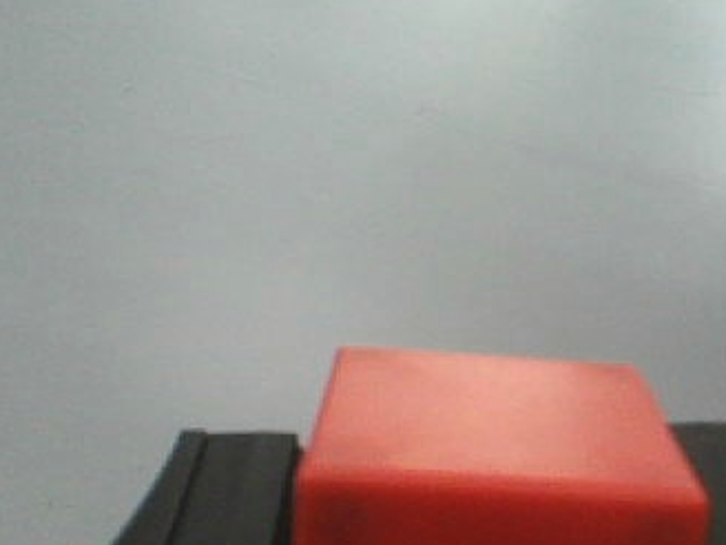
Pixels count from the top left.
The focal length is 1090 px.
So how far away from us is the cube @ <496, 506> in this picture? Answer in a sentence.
Seen from the camera, the cube @ <496, 506> lies at a depth of 0.3 feet.
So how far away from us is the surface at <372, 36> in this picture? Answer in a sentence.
Seen from the camera, the surface at <372, 36> lies at a depth of 7.1 feet.
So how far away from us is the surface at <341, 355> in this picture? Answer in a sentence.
Seen from the camera, the surface at <341, 355> lies at a depth of 0.4 feet.
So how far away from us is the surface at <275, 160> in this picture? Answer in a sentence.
Seen from the camera, the surface at <275, 160> lies at a depth of 6.1 feet.
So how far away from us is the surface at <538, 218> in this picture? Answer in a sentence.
Seen from the camera, the surface at <538, 218> lies at a depth of 5.8 feet.
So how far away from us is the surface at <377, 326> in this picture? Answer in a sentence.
Seen from the camera, the surface at <377, 326> lies at a depth of 5.1 feet.
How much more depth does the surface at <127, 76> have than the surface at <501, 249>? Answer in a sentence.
The depth of the surface at <127, 76> minus the depth of the surface at <501, 249> comes out to 1.1 feet.
